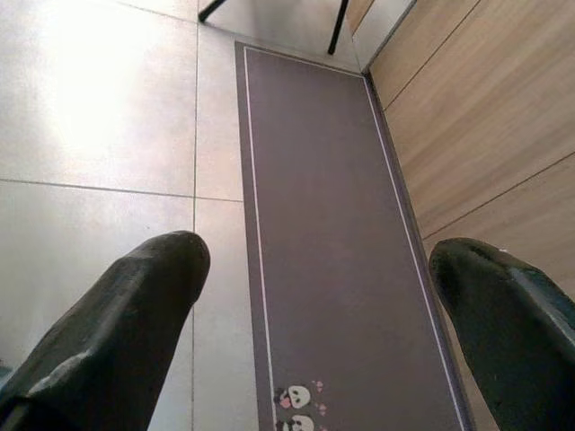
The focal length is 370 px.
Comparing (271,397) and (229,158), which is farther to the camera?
(229,158)

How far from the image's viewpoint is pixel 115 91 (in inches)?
35.24

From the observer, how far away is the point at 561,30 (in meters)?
0.74

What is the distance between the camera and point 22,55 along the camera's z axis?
838mm

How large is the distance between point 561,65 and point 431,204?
0.43 m

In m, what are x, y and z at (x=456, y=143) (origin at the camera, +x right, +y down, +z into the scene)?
(0.448, -0.180, 0.962)

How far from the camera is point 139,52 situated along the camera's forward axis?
97.5 cm

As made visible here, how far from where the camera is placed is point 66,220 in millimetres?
713

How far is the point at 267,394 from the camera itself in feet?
2.31

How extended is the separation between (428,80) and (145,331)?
3.858 ft

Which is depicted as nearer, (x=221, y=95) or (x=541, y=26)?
(x=541, y=26)

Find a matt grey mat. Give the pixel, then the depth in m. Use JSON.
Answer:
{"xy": [332, 251], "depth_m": 0.922}

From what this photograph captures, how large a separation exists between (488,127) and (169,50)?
0.87 meters

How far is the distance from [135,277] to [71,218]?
2.504 ft

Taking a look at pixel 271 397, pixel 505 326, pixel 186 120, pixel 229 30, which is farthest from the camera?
pixel 229 30

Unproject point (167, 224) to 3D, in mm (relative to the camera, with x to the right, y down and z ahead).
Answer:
(-263, 30, 794)

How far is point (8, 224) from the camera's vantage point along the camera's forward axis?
67.1 centimetres

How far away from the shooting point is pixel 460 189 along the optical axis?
3.094 feet
